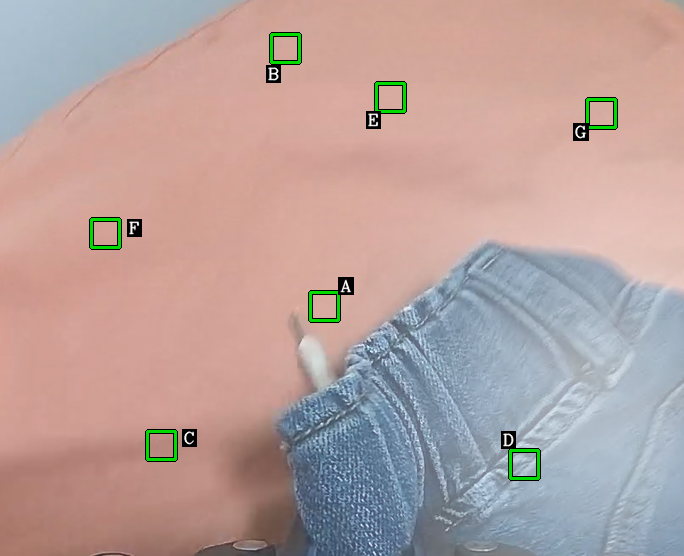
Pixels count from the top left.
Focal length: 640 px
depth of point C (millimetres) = 166
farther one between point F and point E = point E
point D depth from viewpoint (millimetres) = 159
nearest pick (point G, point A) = point A
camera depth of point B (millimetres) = 344
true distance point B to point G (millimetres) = 200
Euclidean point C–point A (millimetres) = 75
